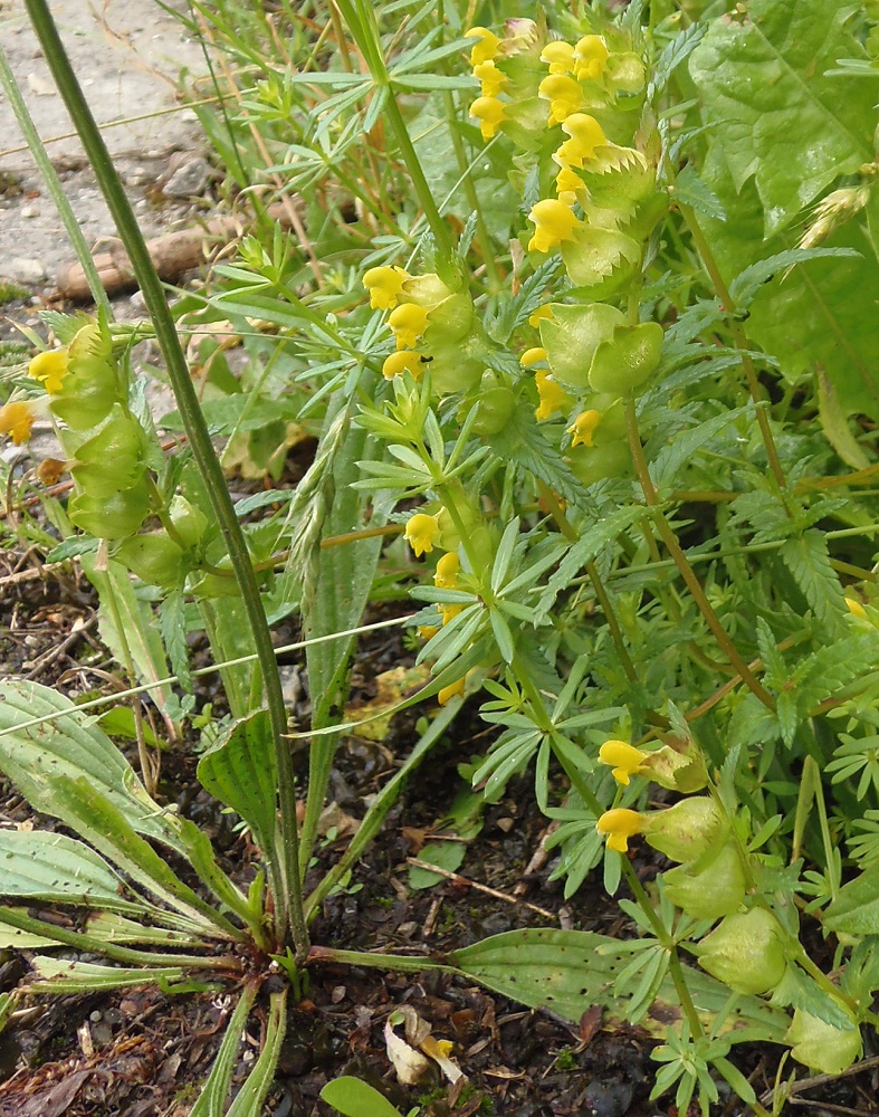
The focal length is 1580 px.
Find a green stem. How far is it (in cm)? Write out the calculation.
Pixel: (684, 561)
Opposite edges: (623, 400), (771, 708)
Size in pixels = sqrt((771 - 623)^2 + (708 - 400)^2) = 342 px
Physical size: about 5.9 cm
Depth = focal length * physical size / size in pixels = 1580 * 5.9 / 342 = 27.3 cm
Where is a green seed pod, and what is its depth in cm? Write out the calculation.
Pixel: (745, 952)
Opposite edges: (698, 956), (783, 948)
Size in pixels = sqrt((783 - 698)^2 + (956 - 948)^2) = 85 px
Physical size: about 1.4 cm
Depth = focal length * physical size / size in pixels = 1580 * 1.4 / 85 = 26.0 cm
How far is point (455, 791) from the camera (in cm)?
37.5
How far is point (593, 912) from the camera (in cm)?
33.9
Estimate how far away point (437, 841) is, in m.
0.363
